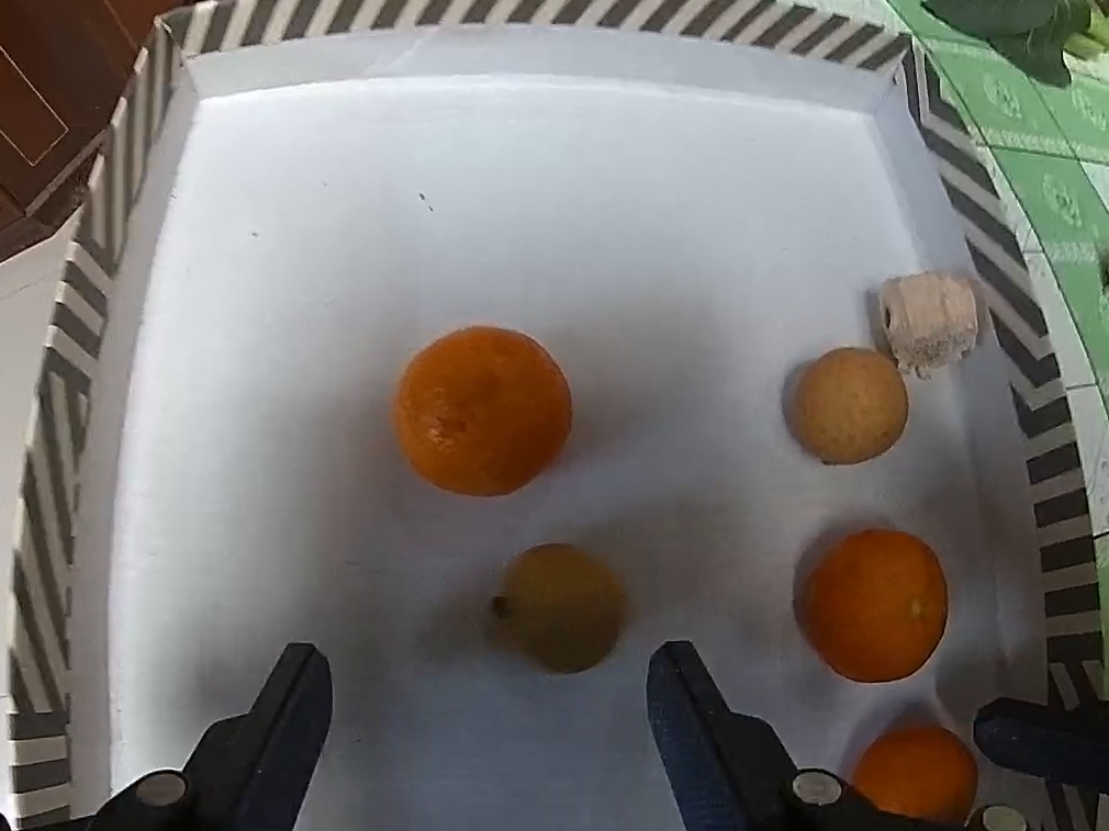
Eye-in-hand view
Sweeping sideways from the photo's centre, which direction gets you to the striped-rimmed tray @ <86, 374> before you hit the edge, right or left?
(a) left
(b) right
a
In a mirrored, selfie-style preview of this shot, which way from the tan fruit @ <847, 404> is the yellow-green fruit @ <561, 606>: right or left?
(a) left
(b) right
b
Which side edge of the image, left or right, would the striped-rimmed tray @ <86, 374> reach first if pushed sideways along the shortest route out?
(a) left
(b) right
a
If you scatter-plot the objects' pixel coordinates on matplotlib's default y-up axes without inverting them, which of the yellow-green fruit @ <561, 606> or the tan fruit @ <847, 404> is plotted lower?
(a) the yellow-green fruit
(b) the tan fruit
b
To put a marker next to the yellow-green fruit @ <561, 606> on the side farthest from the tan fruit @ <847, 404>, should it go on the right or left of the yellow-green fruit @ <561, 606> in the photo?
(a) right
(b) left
b
